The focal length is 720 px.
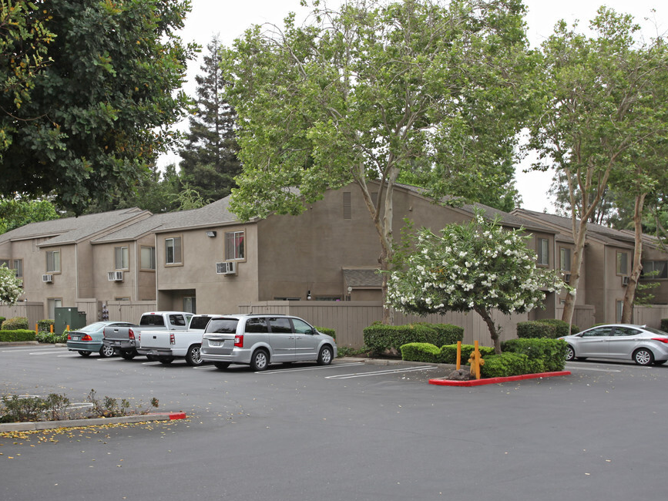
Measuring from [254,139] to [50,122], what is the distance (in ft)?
54.9

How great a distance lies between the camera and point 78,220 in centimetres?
5196

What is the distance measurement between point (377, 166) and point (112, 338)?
39.9 feet

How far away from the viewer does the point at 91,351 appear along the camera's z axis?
27.5 m

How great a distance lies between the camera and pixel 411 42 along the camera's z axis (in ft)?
85.6

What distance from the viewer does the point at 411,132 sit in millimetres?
26948

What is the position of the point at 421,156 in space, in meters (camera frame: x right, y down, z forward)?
(3.18, -3.47, 26.83)

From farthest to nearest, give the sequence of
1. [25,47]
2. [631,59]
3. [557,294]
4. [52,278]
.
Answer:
[52,278] → [557,294] → [631,59] → [25,47]

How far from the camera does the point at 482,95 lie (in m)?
25.1

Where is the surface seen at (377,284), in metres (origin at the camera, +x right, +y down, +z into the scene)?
(1.99, 1.54, 33.30)

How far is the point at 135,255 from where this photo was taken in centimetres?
3940

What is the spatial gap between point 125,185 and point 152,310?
25.9 metres

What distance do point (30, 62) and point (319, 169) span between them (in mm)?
15551

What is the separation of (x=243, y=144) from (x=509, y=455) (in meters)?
20.5

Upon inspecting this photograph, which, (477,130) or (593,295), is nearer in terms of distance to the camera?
(477,130)

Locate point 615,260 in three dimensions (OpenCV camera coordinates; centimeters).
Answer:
(1776, 62, 4704)

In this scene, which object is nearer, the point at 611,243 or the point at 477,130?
the point at 477,130

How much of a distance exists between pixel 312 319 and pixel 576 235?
13324 millimetres

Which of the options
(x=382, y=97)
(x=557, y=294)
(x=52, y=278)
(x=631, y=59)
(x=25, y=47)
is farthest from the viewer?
(x=52, y=278)

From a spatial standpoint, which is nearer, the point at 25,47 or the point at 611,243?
the point at 25,47

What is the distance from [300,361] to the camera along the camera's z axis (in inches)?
953

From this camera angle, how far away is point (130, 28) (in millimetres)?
11496

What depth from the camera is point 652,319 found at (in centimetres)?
4599
